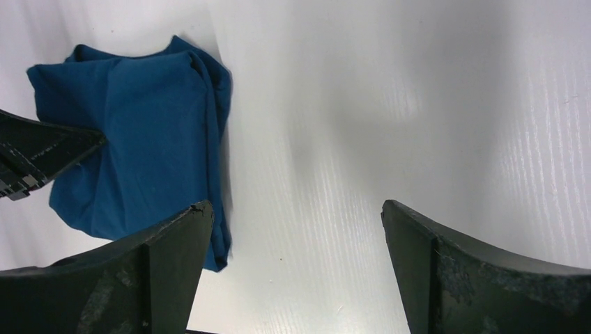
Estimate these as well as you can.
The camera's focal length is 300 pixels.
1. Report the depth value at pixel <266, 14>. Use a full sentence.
Pixel <266, 14> is at a depth of 24.0 cm.
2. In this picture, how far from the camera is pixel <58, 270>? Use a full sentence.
Pixel <58, 270> appears at a camera distance of 6.5 cm.
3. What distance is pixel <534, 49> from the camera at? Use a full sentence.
The estimated depth of pixel <534, 49> from the camera is 17.9 cm.
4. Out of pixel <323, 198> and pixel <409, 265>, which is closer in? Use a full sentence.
In the comparison between pixel <323, 198> and pixel <409, 265>, the closer to the camera is pixel <409, 265>.
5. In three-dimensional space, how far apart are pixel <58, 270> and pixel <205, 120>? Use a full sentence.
In the real scene, pixel <58, 270> and pixel <205, 120> are separated by 21.3 cm, point to point.
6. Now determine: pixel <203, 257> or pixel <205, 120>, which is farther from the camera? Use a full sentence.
Looking at pixel <203, 257> and pixel <205, 120>, the one further back is pixel <205, 120>.
